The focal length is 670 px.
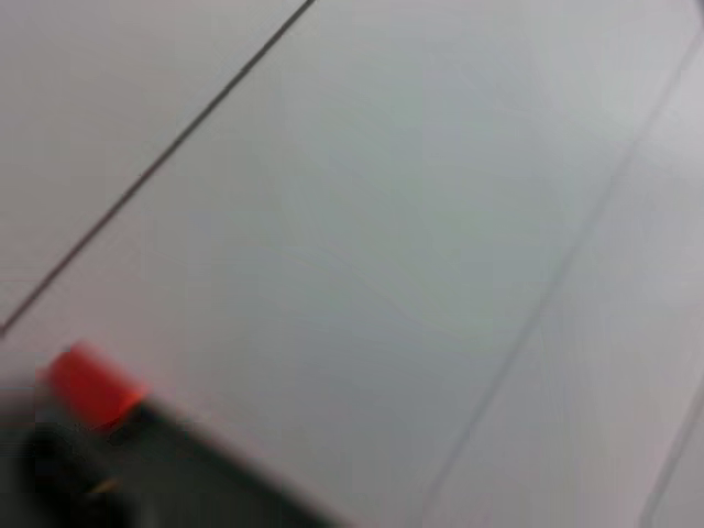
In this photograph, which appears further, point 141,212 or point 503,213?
point 503,213

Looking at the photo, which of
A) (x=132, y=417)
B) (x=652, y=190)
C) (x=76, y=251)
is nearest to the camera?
(x=132, y=417)

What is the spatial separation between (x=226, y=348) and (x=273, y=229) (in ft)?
0.323

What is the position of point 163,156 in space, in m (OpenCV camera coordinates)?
(-0.127, -0.078, 0.472)

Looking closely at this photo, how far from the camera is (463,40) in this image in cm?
64.1

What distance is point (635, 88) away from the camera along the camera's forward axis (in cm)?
83.1

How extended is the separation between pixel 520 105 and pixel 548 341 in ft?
0.852

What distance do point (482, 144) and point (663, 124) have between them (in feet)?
1.171

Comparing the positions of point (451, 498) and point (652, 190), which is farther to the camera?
point (652, 190)

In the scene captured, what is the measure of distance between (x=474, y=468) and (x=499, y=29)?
440mm

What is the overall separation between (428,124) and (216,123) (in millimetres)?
217

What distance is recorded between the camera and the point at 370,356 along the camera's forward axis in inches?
23.19

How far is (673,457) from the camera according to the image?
922 millimetres

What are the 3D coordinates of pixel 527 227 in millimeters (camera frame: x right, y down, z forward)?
(197, -43, 724)

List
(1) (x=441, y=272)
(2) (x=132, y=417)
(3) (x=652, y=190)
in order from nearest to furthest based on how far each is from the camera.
(2) (x=132, y=417) → (1) (x=441, y=272) → (3) (x=652, y=190)

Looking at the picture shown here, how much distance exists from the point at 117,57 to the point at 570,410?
609mm

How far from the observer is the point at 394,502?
2.004 ft

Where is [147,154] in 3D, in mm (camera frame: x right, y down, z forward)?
(-135, -78, 464)

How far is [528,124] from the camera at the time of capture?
0.711 metres

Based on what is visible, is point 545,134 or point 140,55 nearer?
point 140,55

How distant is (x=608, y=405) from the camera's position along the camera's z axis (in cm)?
83.3

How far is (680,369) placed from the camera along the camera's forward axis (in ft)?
3.069

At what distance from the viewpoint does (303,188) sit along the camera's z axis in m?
0.539
